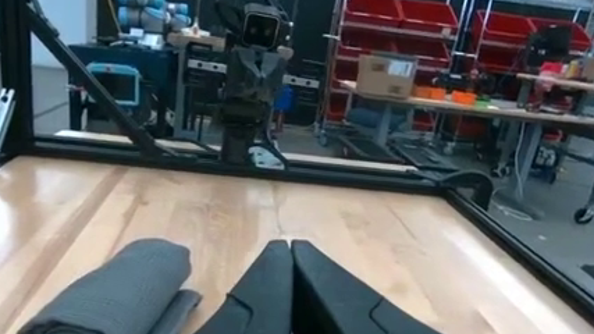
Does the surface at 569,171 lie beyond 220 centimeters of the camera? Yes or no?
Yes.

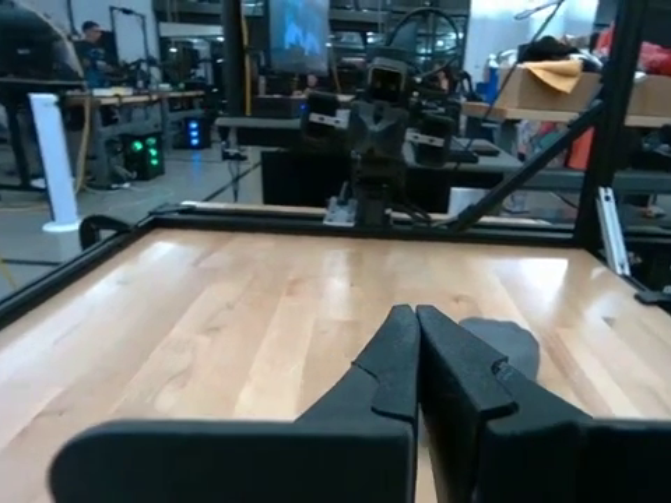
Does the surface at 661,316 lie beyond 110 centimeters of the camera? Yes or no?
No.

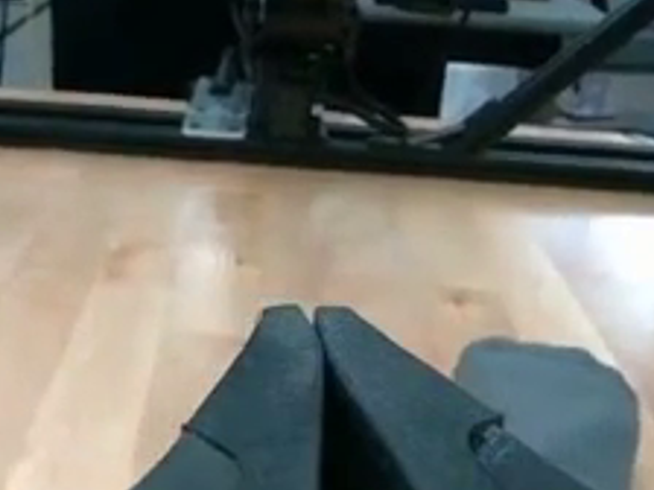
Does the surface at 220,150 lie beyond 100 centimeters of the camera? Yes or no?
No.

